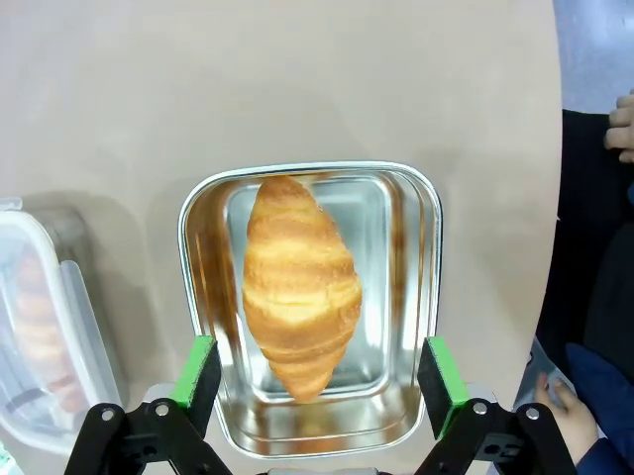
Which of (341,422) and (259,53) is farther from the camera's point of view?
(341,422)

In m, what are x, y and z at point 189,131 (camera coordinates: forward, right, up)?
(0.199, -0.077, 0.068)

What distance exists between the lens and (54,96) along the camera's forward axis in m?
0.18

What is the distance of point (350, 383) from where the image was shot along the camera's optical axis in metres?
0.25

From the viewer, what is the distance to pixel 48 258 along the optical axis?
152 mm

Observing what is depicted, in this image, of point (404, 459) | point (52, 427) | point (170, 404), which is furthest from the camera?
point (404, 459)

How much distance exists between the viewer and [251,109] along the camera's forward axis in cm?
19.9

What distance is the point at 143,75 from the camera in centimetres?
18.7

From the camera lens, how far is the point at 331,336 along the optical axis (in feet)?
0.63

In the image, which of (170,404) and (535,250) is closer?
(170,404)

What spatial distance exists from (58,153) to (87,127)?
30 mm

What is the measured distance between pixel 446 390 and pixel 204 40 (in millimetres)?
216

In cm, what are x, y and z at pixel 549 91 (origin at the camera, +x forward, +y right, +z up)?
(20.2, 16.5, 10.9)

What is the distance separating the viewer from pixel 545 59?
195 mm

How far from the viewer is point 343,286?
18.9 cm

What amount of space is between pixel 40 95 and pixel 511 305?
15.00 inches

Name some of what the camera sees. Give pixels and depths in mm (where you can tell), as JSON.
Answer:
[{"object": "open metal container", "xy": [228, 360]}, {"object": "croissant", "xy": [299, 285], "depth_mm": 182}]

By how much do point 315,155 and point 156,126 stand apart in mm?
100
